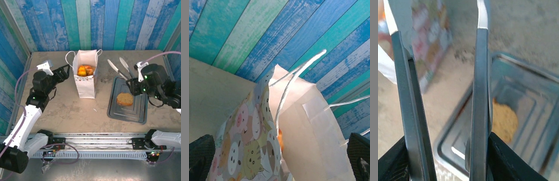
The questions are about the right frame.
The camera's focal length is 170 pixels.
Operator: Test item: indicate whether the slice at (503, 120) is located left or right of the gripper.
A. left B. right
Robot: B
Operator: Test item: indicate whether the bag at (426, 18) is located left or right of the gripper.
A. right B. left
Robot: B
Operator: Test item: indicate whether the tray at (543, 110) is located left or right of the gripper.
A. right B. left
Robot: A
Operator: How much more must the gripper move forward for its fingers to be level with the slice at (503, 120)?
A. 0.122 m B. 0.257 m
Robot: B
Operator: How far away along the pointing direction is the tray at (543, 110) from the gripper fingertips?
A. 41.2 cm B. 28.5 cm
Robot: B
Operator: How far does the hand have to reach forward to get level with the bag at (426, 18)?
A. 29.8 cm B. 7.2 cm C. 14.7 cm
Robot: A
